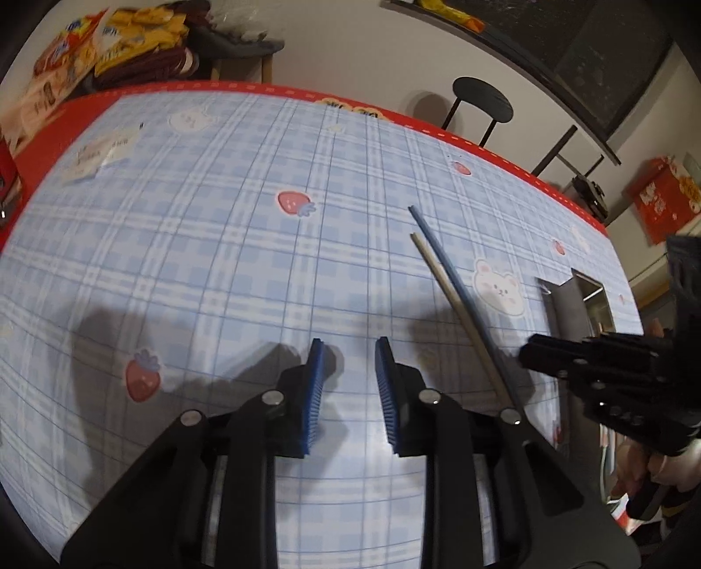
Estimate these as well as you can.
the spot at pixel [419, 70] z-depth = 784 millimeters
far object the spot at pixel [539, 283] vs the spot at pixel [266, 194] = the spot at pixel [539, 283]
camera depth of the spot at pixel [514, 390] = 172 millimeters
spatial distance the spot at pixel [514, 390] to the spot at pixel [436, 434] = 163 millimeters
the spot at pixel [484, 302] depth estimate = 203 millimeters
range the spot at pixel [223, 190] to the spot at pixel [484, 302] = 227 millimeters
